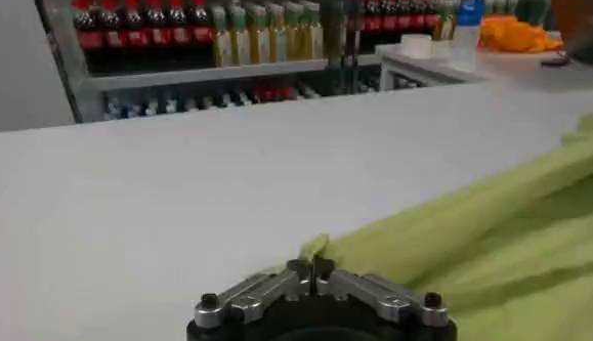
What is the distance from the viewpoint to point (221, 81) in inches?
58.01

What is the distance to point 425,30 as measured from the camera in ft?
4.93

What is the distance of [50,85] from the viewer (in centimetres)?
140.5

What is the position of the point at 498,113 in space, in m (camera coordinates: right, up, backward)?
(0.339, 0.096, -0.576)

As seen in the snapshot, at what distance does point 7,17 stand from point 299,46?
1144 millimetres

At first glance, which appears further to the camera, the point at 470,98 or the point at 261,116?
the point at 470,98

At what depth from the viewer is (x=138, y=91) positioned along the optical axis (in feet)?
4.53

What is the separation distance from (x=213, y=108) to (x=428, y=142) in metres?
1.04

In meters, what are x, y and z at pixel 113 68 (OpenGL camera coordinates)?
(-0.643, 0.358, -1.176)

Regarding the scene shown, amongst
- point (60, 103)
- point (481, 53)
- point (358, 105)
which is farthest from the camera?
point (60, 103)

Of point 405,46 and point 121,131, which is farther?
point 405,46

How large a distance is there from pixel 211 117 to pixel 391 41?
1152 mm

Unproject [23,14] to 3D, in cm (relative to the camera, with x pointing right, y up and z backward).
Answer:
(-105.8, 60.1, -129.7)

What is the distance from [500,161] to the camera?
41.5 cm

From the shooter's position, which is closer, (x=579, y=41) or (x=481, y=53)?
(x=579, y=41)

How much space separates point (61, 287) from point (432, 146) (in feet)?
1.41

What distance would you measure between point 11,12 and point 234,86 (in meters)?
0.88

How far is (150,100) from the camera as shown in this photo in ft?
4.47

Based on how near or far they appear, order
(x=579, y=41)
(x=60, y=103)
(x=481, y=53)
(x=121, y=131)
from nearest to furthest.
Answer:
(x=121, y=131) → (x=579, y=41) → (x=481, y=53) → (x=60, y=103)

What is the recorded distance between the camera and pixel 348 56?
1308 millimetres

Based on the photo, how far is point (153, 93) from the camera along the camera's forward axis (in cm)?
139.3

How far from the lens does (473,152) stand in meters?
0.44

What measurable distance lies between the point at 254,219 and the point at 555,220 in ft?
0.90
